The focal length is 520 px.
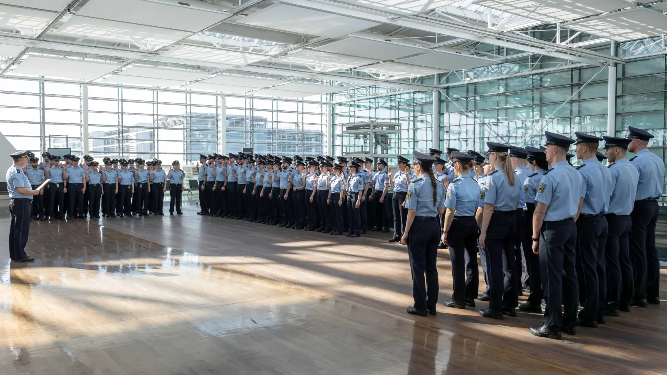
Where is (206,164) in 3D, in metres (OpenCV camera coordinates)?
(-3.55, -0.64, 14.56)

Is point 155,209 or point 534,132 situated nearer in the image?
point 155,209

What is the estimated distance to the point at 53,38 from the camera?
13.3 meters

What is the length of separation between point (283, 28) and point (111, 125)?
44.4 ft

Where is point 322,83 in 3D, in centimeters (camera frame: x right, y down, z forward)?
(-45, -409, 2055)

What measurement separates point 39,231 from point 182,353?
339 inches

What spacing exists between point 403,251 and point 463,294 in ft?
11.4

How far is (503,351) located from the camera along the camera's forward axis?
3881mm

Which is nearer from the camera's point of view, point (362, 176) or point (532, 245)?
point (532, 245)

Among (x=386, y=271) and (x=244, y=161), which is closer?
(x=386, y=271)

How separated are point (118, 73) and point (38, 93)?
522 centimetres

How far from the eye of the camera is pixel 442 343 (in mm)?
4059

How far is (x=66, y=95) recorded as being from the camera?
2083 centimetres

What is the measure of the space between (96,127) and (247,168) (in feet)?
38.1

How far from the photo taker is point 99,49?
43.6 ft

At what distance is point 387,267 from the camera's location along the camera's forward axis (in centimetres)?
718

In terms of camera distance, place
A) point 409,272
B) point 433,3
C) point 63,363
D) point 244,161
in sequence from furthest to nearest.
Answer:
point 244,161 > point 433,3 > point 409,272 > point 63,363

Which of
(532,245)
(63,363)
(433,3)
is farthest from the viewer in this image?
(433,3)

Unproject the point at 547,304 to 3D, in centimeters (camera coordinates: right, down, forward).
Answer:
(172, 94, 421)

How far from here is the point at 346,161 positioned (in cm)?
1156

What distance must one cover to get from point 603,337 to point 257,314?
2.95 metres

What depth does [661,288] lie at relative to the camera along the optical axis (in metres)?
5.96

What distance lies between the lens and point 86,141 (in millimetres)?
21016
